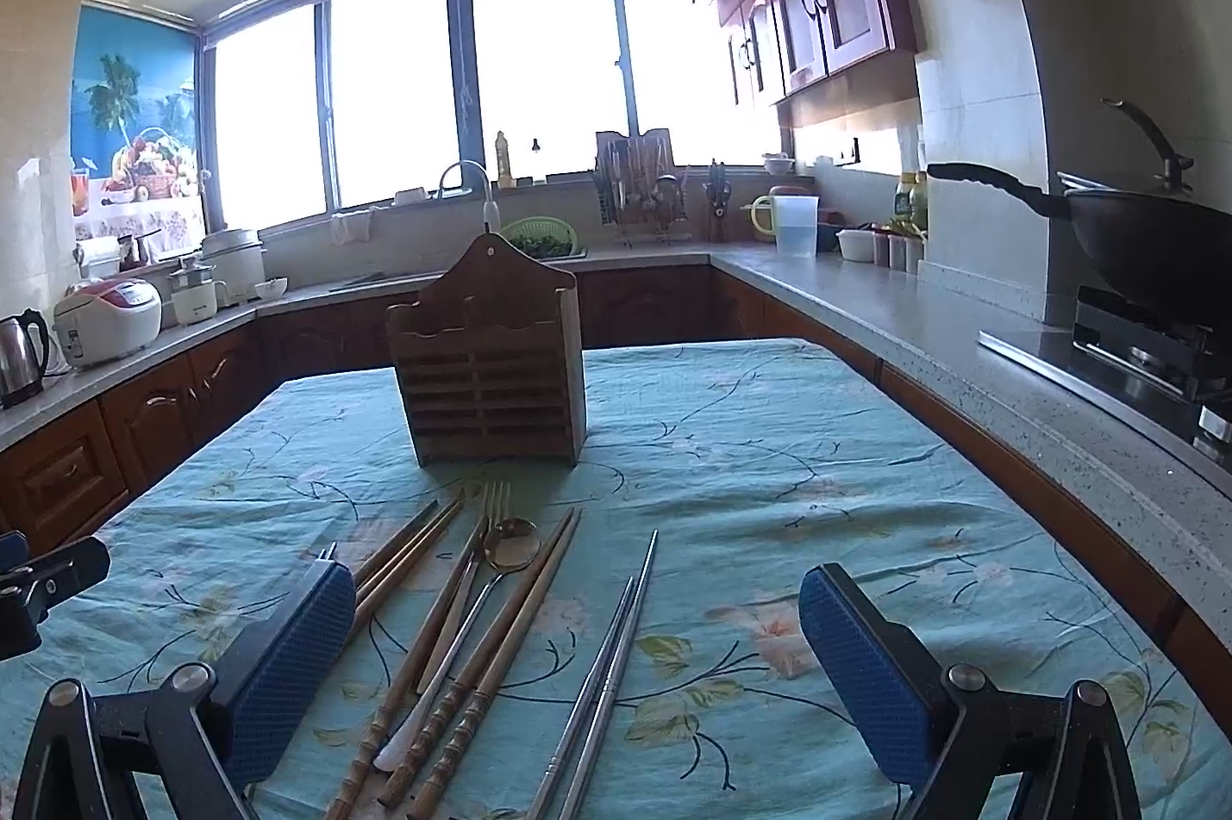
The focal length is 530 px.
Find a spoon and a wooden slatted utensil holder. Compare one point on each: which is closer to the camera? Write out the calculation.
Spoon: pixel (513, 553), depth ≈ 31.5 cm
Wooden slatted utensil holder: pixel (491, 372), depth ≈ 41.4 cm
Comparison: 31.5 < 41.4
Closer: spoon
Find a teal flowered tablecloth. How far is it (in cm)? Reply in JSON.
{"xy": [780, 475], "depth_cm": 37.4}
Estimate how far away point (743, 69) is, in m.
1.56
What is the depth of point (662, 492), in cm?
37.5
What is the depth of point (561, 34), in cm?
179.3
